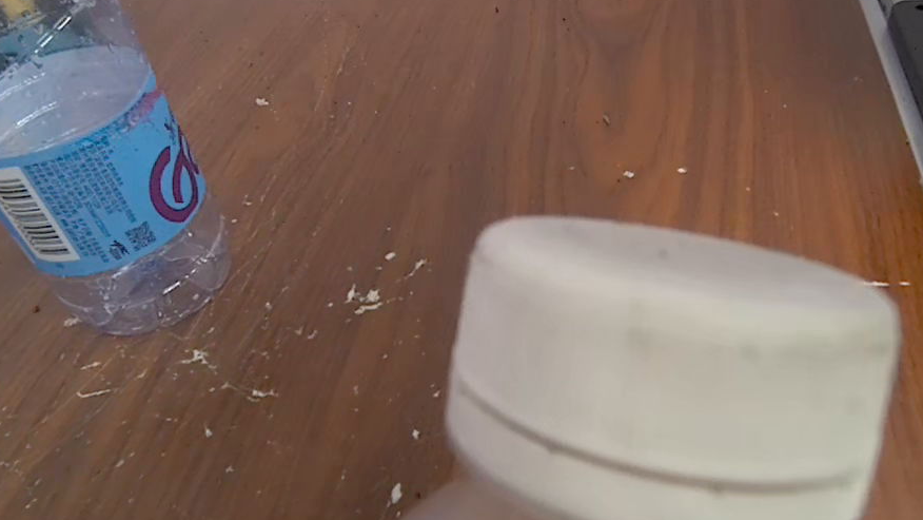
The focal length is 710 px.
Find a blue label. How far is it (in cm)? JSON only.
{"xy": [95, 198], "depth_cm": 24.6}
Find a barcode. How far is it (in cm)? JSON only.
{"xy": [11, 189], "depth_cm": 23.5}
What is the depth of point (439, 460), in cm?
24.0
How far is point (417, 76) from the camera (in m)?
0.418
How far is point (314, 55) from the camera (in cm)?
45.0
